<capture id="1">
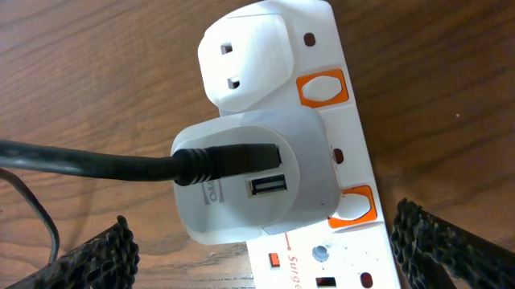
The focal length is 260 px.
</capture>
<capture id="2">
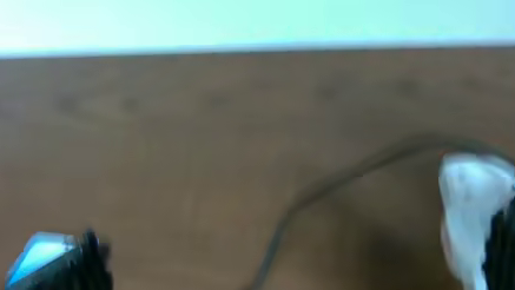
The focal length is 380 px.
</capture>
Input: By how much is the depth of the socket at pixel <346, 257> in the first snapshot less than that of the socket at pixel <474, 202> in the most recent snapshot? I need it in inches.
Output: 6.9 inches
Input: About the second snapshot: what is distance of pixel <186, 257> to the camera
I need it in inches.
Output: 13.1 inches
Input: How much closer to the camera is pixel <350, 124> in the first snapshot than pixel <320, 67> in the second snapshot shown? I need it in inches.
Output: 14.2 inches
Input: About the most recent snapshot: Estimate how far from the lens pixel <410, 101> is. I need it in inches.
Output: 16.4 inches
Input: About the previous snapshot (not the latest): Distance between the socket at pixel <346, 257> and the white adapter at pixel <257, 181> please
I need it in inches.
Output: 2.3 inches
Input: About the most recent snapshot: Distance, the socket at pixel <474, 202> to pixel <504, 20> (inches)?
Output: 10.9 inches
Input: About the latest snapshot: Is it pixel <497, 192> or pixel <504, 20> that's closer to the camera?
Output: pixel <497, 192>
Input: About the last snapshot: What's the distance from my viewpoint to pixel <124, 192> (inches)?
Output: 15.4 inches
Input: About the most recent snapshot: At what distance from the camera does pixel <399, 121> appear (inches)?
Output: 15.8 inches
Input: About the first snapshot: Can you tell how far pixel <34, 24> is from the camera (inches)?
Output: 9.0 inches
